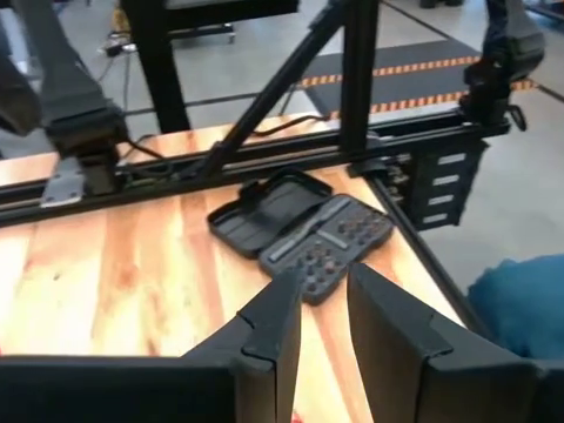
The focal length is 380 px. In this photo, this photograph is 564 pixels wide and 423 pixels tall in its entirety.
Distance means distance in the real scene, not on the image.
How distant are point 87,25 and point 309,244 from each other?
4299 mm

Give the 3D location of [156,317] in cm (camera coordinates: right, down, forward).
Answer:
(-13.0, 11.1, 40.0)

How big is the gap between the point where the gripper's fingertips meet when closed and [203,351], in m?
0.056

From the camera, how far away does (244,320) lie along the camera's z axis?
2.75 inches

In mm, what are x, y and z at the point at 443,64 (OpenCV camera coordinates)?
(1165, -1062, 2705)

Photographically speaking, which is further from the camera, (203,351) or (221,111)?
(221,111)

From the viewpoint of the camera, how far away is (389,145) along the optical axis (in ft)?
1.930

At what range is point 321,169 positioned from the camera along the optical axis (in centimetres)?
58.2

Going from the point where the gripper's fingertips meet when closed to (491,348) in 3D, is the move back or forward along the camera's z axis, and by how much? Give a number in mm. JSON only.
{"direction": "back", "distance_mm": 50}

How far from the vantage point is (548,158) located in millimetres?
1817

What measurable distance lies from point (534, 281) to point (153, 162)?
0.579 meters

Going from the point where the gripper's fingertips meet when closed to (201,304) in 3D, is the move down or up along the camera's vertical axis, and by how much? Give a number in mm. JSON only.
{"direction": "down", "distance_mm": 80}

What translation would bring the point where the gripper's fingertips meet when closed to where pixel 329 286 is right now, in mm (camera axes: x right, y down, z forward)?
(37, 58, 290)

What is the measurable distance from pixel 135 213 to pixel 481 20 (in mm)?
3925

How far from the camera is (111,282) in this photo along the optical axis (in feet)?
1.441

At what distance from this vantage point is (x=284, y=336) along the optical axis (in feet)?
0.213

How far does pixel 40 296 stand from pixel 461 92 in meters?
2.507

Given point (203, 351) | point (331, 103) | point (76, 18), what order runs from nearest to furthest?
1. point (203, 351)
2. point (331, 103)
3. point (76, 18)

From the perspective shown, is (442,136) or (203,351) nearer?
(203,351)

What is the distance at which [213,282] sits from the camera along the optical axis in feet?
1.413

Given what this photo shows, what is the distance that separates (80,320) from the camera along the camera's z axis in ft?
1.322

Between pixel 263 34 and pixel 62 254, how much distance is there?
11.321 feet

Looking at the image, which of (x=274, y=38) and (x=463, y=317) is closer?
(x=463, y=317)

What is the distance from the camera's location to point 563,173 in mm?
1722

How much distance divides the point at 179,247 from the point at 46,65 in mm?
256

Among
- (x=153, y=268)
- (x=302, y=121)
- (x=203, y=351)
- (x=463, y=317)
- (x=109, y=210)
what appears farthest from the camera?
(x=302, y=121)

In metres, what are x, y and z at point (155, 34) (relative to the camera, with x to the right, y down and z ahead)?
(-0.268, -0.376, 0.818)
